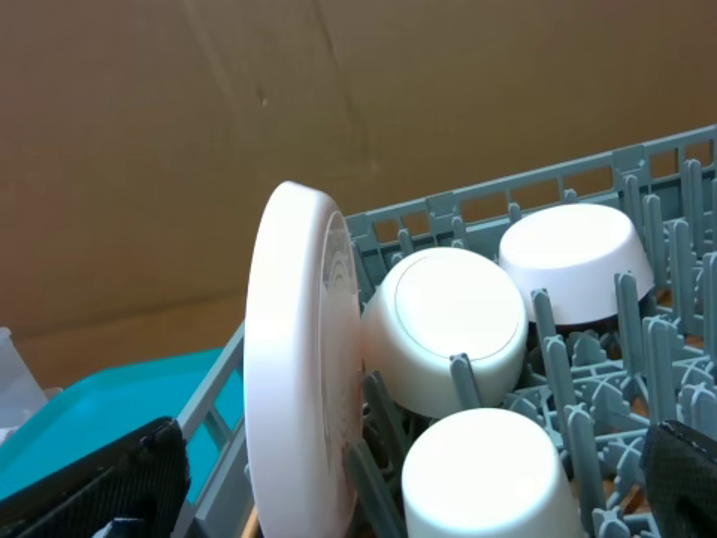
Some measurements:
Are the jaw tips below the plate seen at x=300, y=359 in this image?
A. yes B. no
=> A.
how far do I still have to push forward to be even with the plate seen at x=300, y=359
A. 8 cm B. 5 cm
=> A.
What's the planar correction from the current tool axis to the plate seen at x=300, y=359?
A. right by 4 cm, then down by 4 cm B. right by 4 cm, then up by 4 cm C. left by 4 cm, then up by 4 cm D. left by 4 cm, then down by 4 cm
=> D.
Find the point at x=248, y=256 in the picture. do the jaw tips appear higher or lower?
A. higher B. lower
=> B.
